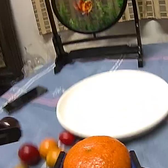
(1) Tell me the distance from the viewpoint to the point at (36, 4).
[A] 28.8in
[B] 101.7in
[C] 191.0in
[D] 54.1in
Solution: D
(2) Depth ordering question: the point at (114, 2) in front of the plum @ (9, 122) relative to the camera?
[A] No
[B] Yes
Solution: A
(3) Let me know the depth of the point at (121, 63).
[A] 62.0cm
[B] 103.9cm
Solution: A
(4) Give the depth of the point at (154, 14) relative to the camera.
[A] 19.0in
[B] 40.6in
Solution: B
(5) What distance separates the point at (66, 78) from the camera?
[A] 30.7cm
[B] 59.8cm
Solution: B
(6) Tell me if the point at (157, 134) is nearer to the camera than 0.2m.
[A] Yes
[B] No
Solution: B
